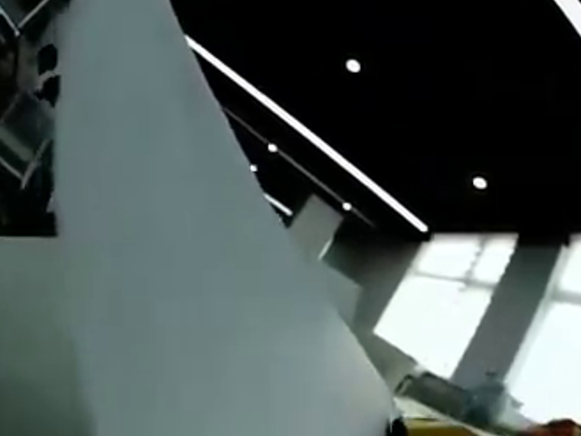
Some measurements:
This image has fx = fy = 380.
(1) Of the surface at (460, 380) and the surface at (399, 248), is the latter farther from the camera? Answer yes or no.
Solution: Yes
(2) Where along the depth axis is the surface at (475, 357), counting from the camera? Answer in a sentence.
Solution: The camera is separated from the surface at (475, 357) by 2.97 m.
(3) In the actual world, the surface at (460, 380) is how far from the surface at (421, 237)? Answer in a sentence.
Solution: The 3D distance between the surface at (460, 380) and the surface at (421, 237) comes to 2.63 m.
